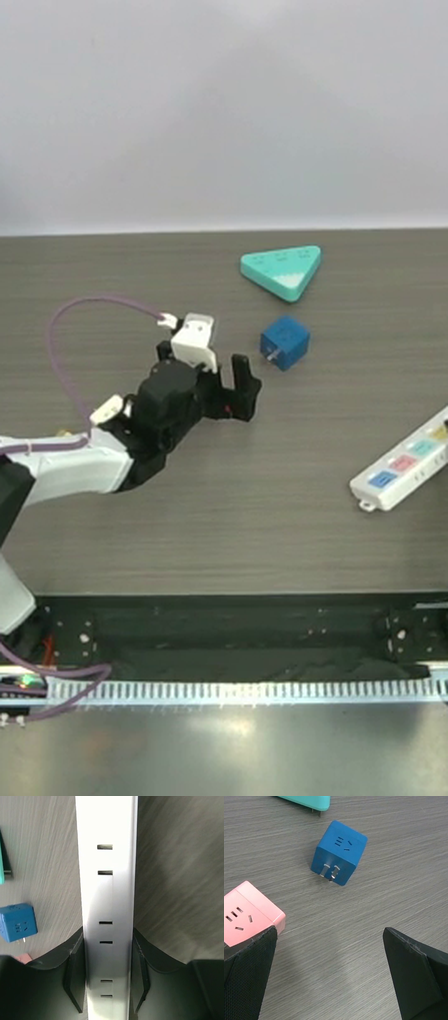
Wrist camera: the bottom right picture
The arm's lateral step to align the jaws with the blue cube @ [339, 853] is 0.009 m right.
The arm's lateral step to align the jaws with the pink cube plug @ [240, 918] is 0.091 m left.
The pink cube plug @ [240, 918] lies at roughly 0.180 m from the camera.
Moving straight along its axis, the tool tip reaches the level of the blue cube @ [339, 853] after 0.131 m.
